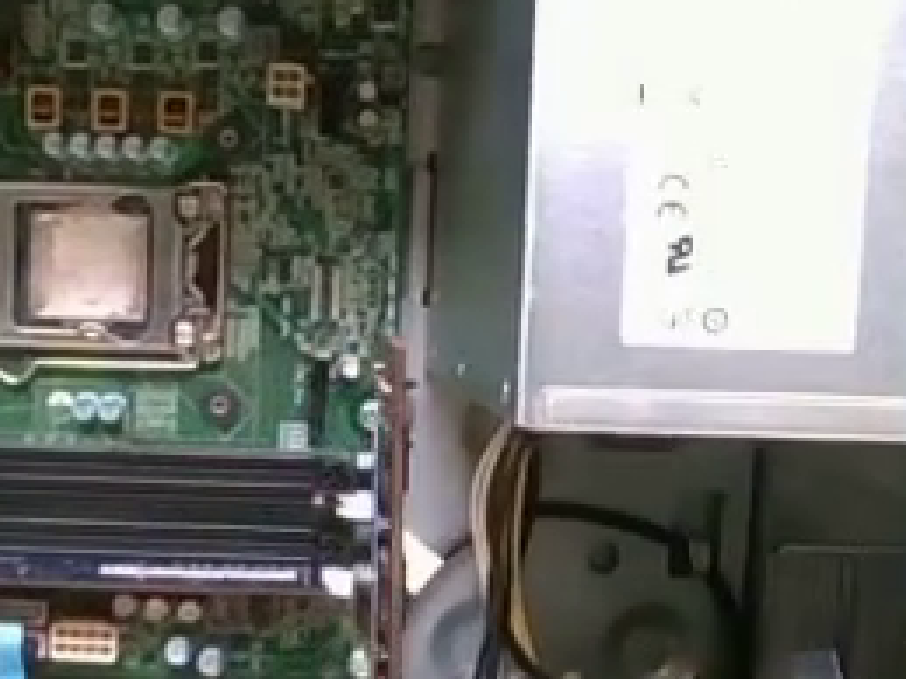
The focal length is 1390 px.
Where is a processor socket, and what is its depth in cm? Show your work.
Location: (106, 271)
Endpoints: (99, 187), (99, 358)
Size in pixels = 358 - 187 = 171 px
Actual size ≈ 4.8 cm
Depth = focal length * actual size / size in pixels = 1390 * 4.8 / 171 = 39.0 cm
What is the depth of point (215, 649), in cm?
39.6
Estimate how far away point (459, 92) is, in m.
0.35
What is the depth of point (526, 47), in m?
0.26
